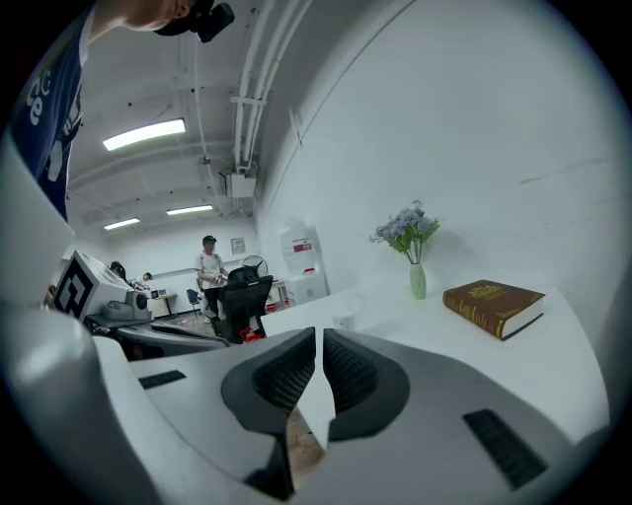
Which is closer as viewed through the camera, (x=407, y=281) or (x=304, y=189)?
(x=407, y=281)

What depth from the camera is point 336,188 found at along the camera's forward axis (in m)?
1.001

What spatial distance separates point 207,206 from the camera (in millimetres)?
3580

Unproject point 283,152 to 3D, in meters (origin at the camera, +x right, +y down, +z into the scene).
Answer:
(-0.485, -1.434, 1.819)

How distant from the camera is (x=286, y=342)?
8.7 cm

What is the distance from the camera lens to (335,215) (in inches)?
42.01

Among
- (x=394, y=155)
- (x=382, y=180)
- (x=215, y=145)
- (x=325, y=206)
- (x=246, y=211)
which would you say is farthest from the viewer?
(x=246, y=211)

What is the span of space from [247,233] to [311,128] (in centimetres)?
483.2

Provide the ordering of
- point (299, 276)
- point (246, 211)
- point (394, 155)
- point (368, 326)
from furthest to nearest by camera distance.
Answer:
point (246, 211) → point (299, 276) → point (394, 155) → point (368, 326)

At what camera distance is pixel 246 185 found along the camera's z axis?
3134 millimetres

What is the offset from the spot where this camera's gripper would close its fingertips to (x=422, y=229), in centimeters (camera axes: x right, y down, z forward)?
(33.5, -13.4, 30.9)

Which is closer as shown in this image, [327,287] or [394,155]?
[394,155]

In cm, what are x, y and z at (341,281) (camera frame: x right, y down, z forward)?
(17.2, 20.5, 112.2)

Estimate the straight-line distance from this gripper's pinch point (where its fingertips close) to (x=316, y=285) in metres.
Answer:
1.201

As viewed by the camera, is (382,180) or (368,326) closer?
(368,326)

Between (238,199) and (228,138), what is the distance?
7.197 ft

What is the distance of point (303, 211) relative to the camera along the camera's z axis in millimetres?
1542

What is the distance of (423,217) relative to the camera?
422 mm

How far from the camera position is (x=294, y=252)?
1.286 meters

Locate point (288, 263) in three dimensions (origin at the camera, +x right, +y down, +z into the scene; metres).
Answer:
(-0.271, 0.082, 1.343)

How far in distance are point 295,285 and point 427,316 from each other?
3.257ft

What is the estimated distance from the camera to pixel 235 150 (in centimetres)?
188.6

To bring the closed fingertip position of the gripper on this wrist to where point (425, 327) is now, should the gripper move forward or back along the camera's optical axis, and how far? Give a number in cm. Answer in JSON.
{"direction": "forward", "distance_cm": 19.7}

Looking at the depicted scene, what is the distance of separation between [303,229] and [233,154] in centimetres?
264.5

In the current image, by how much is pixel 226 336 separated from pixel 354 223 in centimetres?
156.1

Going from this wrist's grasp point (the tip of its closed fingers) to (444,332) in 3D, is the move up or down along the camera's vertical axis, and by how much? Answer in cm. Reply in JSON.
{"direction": "down", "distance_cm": 12.3}

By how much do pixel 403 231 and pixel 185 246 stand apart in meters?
5.922
